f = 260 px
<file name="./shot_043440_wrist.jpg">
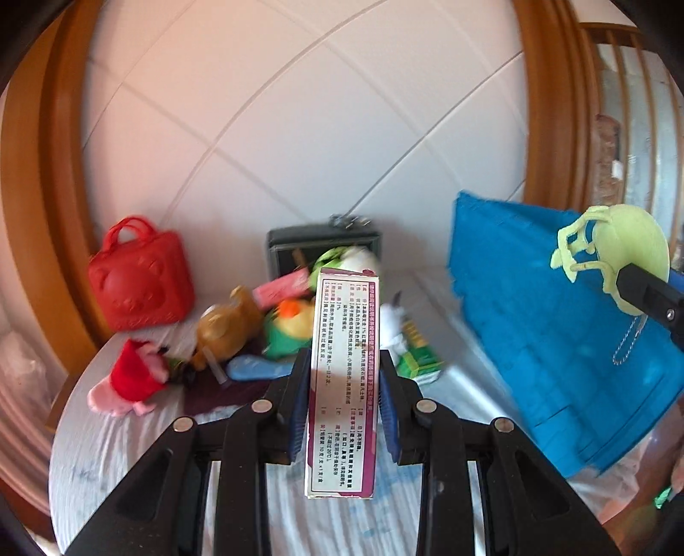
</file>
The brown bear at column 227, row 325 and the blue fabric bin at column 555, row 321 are 503 mm apart.
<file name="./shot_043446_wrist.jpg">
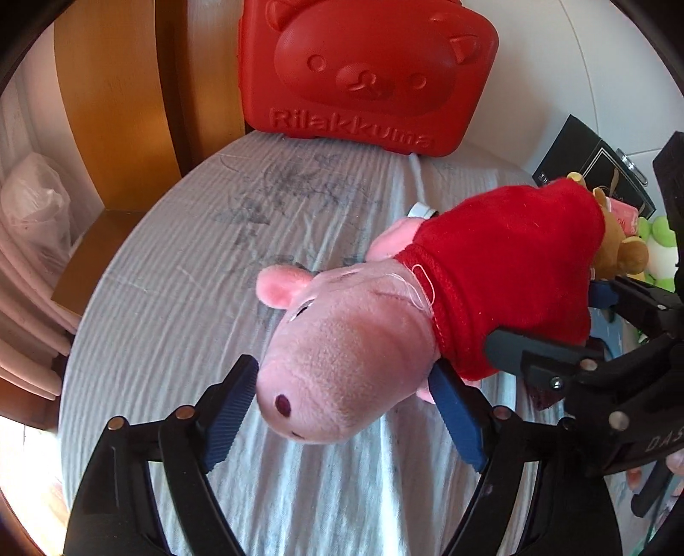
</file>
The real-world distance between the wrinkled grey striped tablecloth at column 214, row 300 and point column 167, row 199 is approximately 140 mm.
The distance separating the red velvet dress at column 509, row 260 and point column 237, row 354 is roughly 158 mm.
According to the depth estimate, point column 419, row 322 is 87 mm from the camera.
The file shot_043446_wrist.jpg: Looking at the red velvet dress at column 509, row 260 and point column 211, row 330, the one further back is point column 211, row 330.
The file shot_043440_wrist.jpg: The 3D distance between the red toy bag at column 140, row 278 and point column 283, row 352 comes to 389 mm.
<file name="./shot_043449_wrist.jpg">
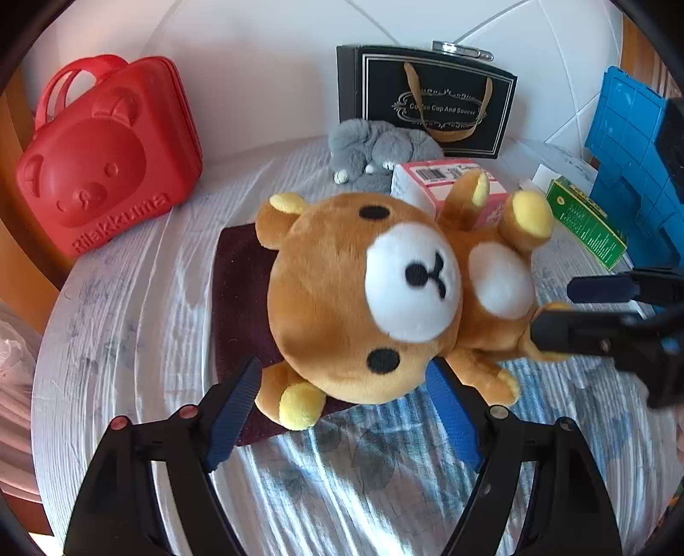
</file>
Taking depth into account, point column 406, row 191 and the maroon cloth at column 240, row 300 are 198 mm apart.
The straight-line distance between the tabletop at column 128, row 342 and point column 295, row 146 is 385 mm.
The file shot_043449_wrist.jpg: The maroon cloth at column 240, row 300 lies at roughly 207 mm from the camera.
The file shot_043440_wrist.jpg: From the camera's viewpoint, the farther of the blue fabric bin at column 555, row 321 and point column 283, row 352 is point column 283, row 352.
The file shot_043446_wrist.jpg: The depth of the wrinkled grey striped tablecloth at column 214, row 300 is 171 mm.
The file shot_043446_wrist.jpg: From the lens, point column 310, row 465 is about 123 mm away.
